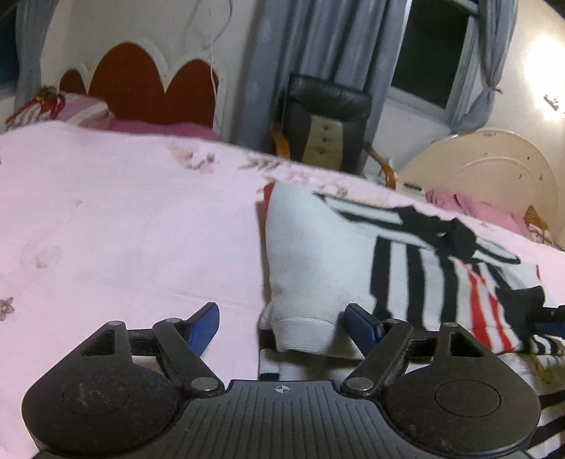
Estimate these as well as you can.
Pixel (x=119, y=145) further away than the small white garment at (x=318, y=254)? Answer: Yep.
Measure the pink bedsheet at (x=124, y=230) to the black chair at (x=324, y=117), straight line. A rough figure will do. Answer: Approximately 118 cm.
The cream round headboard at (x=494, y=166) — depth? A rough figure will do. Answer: Approximately 134 cm.
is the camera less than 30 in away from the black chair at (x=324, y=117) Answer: Nope.
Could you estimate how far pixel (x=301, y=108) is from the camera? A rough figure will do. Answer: Approximately 112 cm.
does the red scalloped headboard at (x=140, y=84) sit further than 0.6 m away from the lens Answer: Yep.
